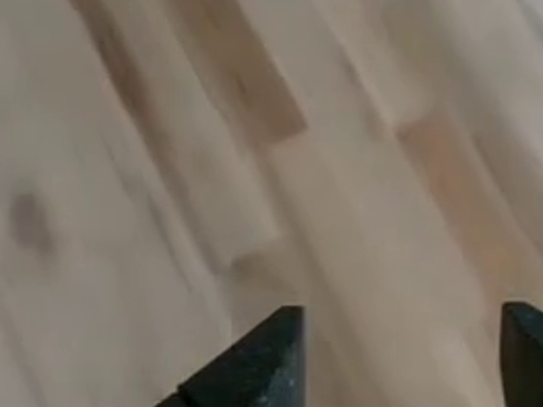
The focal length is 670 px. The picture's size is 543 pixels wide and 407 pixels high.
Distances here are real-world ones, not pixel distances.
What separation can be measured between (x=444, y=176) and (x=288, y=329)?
0.990 ft

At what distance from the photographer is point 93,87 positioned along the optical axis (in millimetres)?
363

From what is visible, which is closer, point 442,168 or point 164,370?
point 164,370

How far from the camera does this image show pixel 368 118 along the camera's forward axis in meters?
0.383

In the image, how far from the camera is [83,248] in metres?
0.333

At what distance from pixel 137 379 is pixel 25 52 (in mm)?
179

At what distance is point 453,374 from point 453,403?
15 mm

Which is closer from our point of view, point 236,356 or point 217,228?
point 236,356

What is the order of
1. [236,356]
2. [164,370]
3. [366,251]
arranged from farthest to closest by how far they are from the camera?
[366,251] > [164,370] > [236,356]

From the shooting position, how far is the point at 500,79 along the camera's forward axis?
1.341 ft

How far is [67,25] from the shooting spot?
1.225 ft

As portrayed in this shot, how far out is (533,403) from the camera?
86 millimetres

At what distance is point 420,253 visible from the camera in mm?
358

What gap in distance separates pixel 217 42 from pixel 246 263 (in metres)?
0.129

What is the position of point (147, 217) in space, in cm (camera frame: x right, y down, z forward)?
(-6.0, 0.7, 34.3)

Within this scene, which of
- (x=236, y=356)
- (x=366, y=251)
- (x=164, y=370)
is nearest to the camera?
(x=236, y=356)

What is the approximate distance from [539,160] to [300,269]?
0.544 ft

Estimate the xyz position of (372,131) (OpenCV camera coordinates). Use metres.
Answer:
(0.059, -0.041, 0.381)

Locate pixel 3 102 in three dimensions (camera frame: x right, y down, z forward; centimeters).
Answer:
(-13.3, -5.1, 35.3)

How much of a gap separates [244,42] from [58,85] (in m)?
0.103

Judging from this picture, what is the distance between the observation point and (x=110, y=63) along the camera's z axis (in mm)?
370

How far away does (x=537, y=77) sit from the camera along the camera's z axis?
41.5cm
